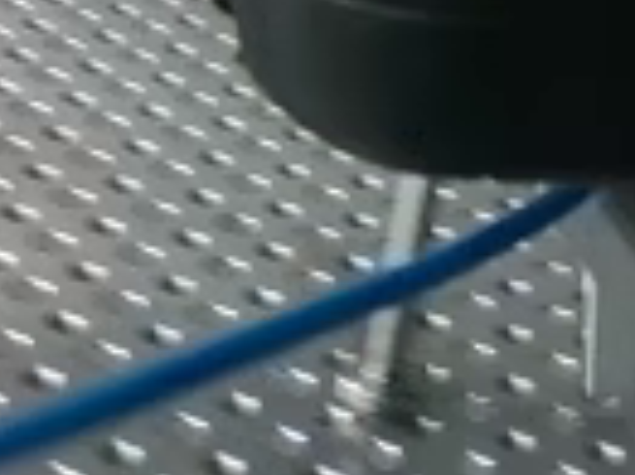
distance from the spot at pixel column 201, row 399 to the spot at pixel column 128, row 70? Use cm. 14.8 centimetres
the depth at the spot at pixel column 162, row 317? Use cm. 33.7 centimetres
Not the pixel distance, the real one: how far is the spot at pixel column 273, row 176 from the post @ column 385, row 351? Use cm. 9.4 centimetres
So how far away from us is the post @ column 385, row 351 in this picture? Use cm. 31.5 centimetres
